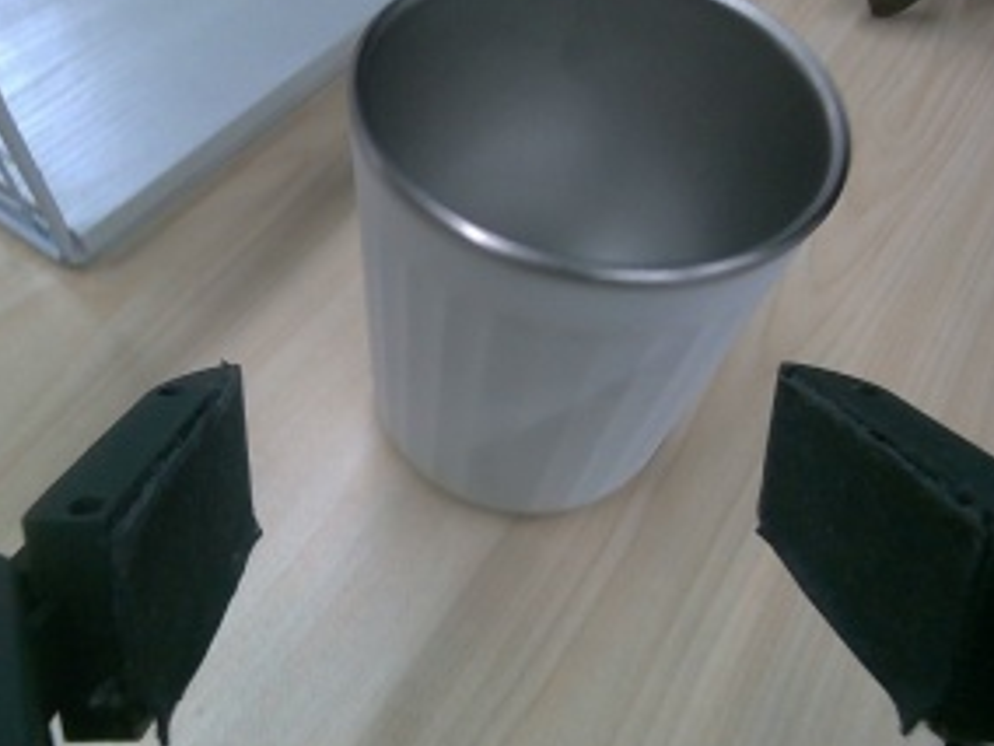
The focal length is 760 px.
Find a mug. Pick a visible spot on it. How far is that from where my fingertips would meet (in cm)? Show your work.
Where the fingertips would meet: pixel (495, 415), depth ≈ 11.4 cm
Mug: pixel (582, 278), depth ≈ 11.1 cm
Forward = object depth - fingertip depth = 11.1 - 11.4 = -0.3 cm
Right of the fingertips ≈ 1.2 cm
Down from the fingertips ≈ -2.0 cm
Straight-line distance = sqrt(forward^2 + right^2 + down^2) = sqrt((-0.3)^2 + 1.2^2 + (-2.0)^2) = 2.4 cm
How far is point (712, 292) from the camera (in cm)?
11.4
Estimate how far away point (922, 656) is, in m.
0.07
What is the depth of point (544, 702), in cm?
17.2
